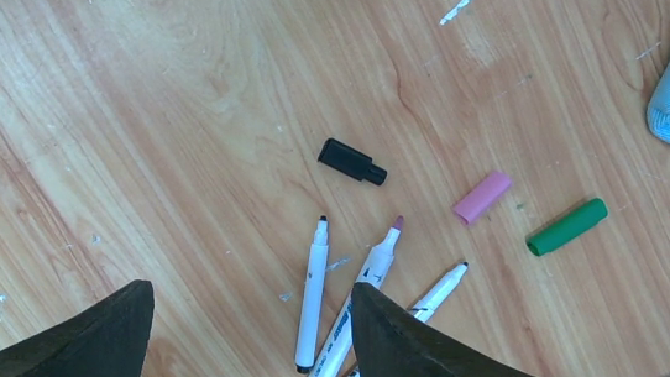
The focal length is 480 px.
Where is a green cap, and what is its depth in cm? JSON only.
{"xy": [568, 228], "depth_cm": 25.2}
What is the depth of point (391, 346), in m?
0.102
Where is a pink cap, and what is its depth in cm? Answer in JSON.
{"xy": [481, 198], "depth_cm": 24.6}
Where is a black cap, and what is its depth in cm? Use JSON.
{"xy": [351, 162], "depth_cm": 23.6}
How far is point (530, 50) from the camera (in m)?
0.242
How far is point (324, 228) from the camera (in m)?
0.246
